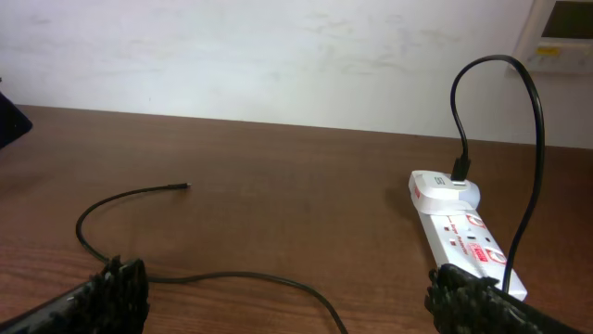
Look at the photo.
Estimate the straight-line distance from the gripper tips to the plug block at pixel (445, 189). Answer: 29.9 centimeters.
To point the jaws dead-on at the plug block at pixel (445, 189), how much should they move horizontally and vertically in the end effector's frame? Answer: Right: 17.0 centimeters / down: 9.4 centimeters.
